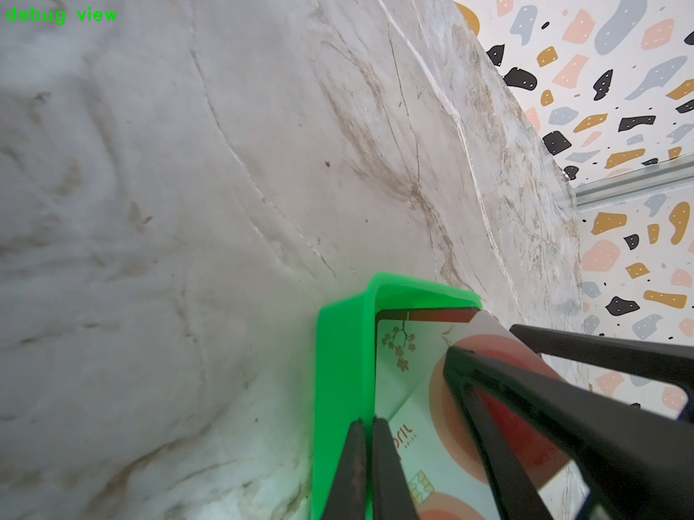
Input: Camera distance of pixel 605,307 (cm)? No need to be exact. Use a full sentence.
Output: The distance between the camera and pixel 605,307 comes out to 50 cm.
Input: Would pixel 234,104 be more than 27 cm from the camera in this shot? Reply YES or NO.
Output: NO.
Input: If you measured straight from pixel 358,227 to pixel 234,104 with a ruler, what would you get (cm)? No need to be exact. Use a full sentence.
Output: The real-world distance between pixel 358,227 and pixel 234,104 is approximately 8 cm.
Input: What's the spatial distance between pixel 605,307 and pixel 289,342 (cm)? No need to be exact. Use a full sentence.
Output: The real-world distance between pixel 605,307 and pixel 289,342 is approximately 62 cm.
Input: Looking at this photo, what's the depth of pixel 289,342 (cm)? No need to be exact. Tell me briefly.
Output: Pixel 289,342 appears at a camera distance of 13 cm.
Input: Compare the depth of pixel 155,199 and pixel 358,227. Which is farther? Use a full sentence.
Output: Ranking pixel 155,199 and pixel 358,227 by depth, the farther comes out as pixel 358,227.
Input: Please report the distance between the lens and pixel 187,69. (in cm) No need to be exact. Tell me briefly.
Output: The range from the camera to pixel 187,69 is 12 cm.
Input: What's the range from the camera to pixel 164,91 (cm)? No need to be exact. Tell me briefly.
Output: The camera is separated from pixel 164,91 by 11 cm.
